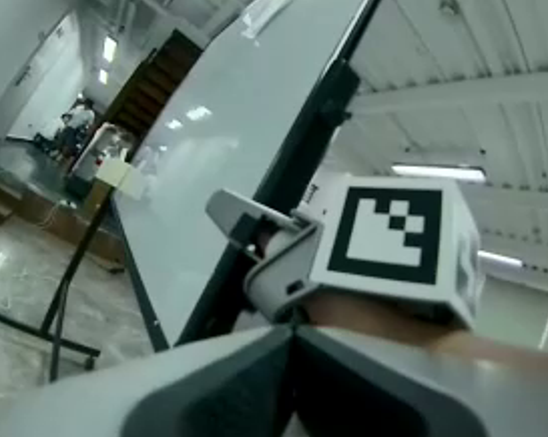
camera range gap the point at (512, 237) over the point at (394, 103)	1.62 metres
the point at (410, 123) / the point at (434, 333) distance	3.36 metres
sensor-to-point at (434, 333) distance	0.13 metres
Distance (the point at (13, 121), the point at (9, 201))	2.06 metres
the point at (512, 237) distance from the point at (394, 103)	3.52 metres
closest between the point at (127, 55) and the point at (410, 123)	the point at (410, 123)
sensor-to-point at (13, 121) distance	3.29 metres
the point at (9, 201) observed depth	2.19 metres
